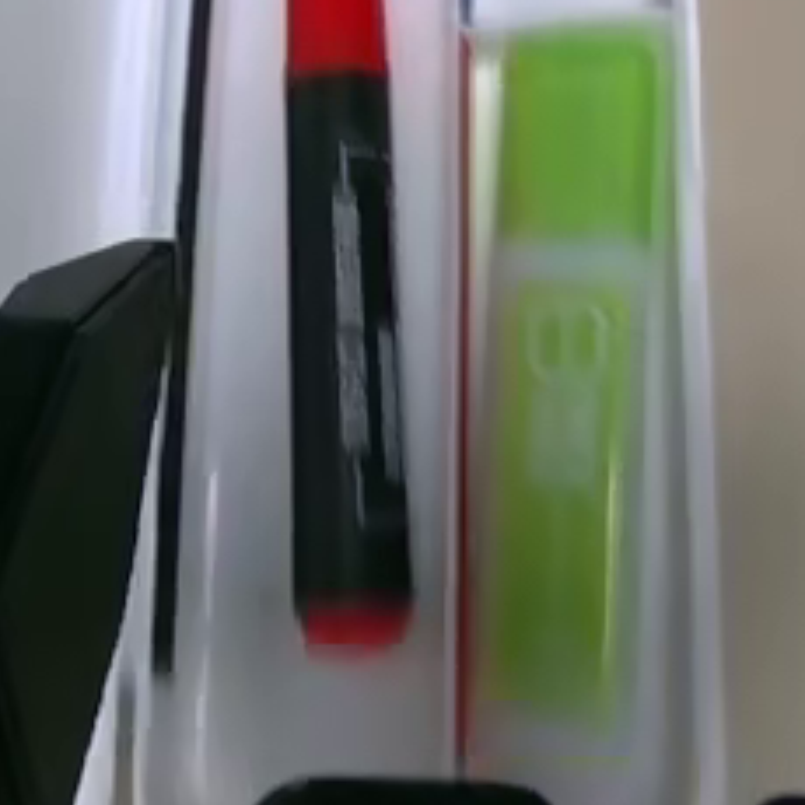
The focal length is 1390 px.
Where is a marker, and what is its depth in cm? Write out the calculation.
Pixel: (341, 330)
Opposite edges: (291, 283), (393, 280)
Size in pixels = √((393 − 291)² + (283 − 280)²) = 102 px
Physical size ≈ 1.6 cm
Distance from the camera = focal length × physical size ÷ size in pixels = 1390 × 1.6 ÷ 102 = 21.8 cm
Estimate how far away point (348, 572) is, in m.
0.205
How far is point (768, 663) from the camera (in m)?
0.206
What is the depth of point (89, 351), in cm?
9.9
